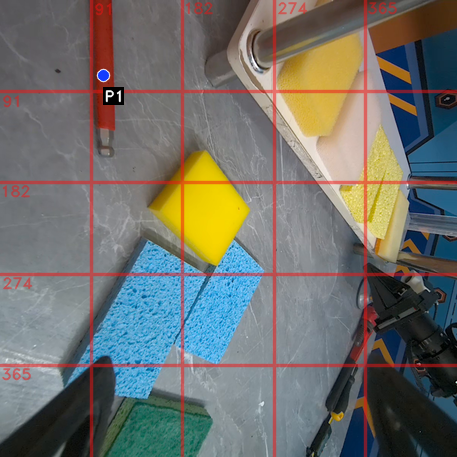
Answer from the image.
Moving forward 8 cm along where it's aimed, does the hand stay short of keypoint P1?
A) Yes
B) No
A)
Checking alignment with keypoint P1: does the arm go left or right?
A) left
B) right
A)
